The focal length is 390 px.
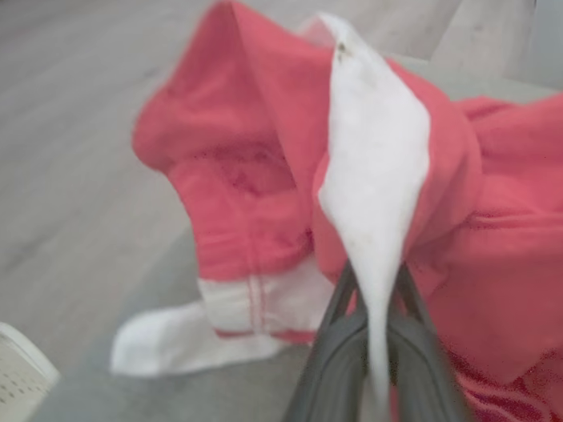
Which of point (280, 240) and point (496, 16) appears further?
point (496, 16)

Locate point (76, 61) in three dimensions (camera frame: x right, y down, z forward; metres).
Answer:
(-0.545, -0.406, 1.216)

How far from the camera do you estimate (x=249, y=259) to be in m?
0.13

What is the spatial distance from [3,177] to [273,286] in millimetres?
916

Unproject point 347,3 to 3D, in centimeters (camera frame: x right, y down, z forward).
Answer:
(24.2, -75.9, 143.8)

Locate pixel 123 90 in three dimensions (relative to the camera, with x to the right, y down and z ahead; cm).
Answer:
(-37.9, -29.6, 108.5)

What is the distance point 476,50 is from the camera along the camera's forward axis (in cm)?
115.3

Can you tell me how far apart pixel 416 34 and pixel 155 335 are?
1.34 meters

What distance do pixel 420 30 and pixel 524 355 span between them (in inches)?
54.86

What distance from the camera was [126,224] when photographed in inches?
29.57

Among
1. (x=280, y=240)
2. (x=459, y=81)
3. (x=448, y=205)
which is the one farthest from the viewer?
(x=459, y=81)

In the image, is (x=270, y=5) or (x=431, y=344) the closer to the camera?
(x=431, y=344)

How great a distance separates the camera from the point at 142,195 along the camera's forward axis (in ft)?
2.63

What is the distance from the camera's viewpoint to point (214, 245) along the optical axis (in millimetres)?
133

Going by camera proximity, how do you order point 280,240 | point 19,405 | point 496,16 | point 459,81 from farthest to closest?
point 496,16 → point 19,405 → point 459,81 → point 280,240

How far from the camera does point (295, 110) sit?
4.87 inches

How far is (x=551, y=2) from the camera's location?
73.4cm

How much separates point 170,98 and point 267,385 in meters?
0.12

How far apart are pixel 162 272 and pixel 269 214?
0.09m

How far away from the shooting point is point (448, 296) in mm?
109

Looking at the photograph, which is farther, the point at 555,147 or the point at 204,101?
the point at 204,101

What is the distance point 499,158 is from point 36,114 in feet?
3.68

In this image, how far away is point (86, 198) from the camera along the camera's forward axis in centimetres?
81.1
